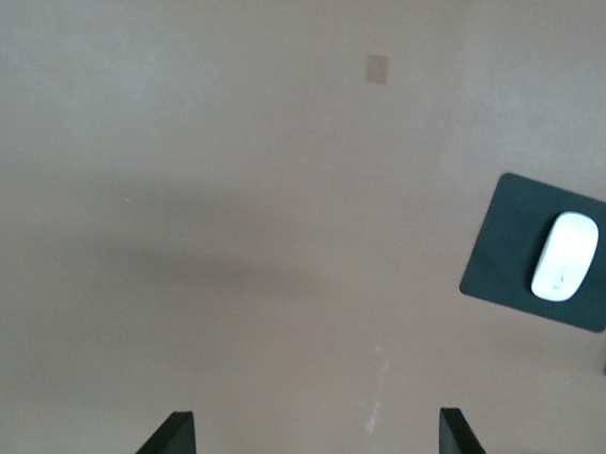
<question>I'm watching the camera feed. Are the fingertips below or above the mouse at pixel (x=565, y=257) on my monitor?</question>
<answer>Below</answer>
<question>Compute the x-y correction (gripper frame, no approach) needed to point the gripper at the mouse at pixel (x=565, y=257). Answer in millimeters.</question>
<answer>Right: 279 millimeters and up: 36 millimeters</answer>
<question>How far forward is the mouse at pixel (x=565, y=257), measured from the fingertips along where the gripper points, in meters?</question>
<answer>0.343 meters</answer>
